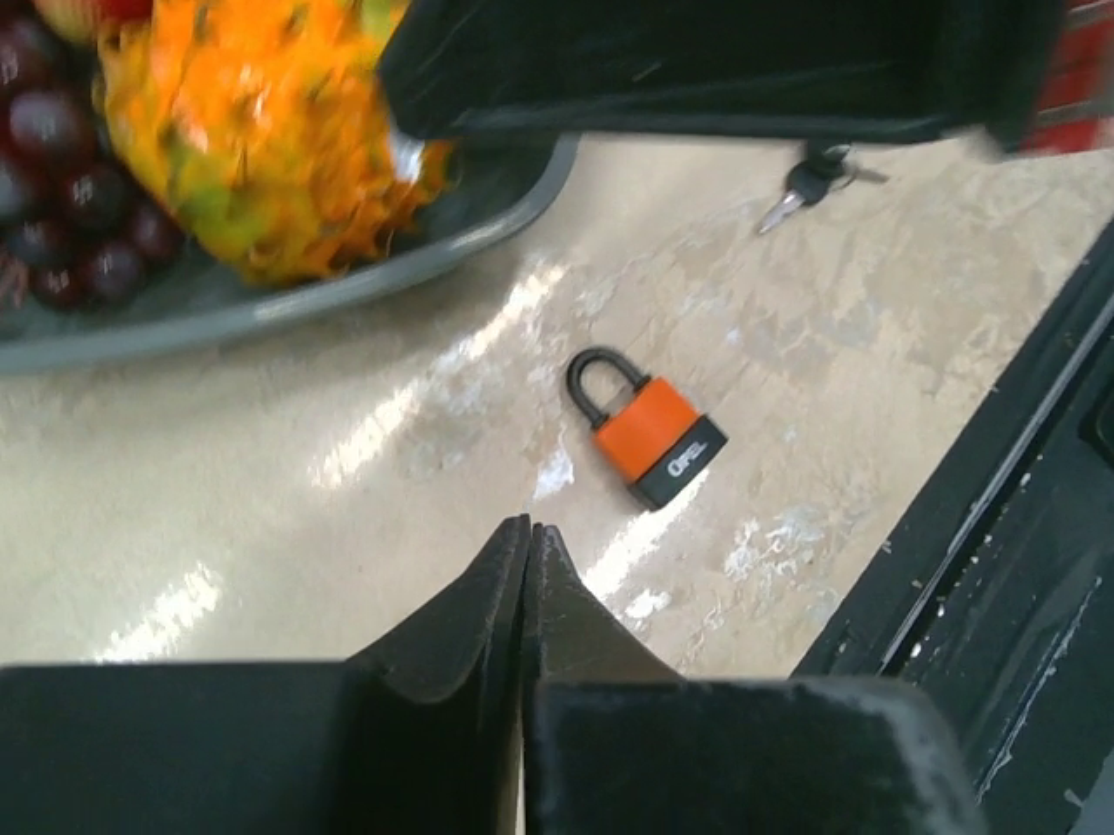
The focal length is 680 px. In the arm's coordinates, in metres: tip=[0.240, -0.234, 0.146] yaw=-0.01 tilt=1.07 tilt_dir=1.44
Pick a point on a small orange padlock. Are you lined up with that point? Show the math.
Small orange padlock: pixel (658, 442)
Spot straight below the gripper: (471, 550)
Gap right in the image ≈ 0.074 m
Gap up in the image ≈ 0.045 m
Image right, in the arm's axes = (cos(yaw), sin(yaw)) = (cos(-0.01), sin(-0.01)) = (1.000, -0.010)
Image up, in the arm's axes = (-sin(yaw), cos(yaw)) = (0.010, 1.000)
Move = gap right × image right + gap up × image up = 0.074 × (1.000, -0.010) + 0.045 × (0.010, 1.000) = (0.074, 0.044) m
New position = tip + move = (0.240, -0.234) + (0.074, 0.044) = (0.314, -0.190) m
Distance to move = √(0.074² + 0.044²) = 0.086 m
Lined up (within 0.02 m)? 0.086 ≥ 0.02, so no
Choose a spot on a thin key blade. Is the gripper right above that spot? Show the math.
Thin key blade: pixel (791, 200)
Spot straight below the gripper: (471, 550)
Gap right in the image ≈ 0.155 m
Gap up in the image ≈ 0.178 m
Image right, in the arm's axes = (cos(yaw), sin(yaw)) = (cos(-0.01), sin(-0.01)) = (1.000, -0.010)
Image up, in the arm's axes = (-sin(yaw), cos(yaw)) = (0.010, 1.000)
Move = gap right × image right + gap up × image up = 0.155 × (1.000, -0.010) + 0.178 × (0.010, 1.000) = (0.157, 0.176) m
New position = tip + move = (0.240, -0.234) + (0.157, 0.176) = (0.397, -0.058) m
Distance to move = √(0.157² + 0.176²) = 0.236 m
Lined up (within 0.02 m)? 0.236 ≥ 0.02, so no
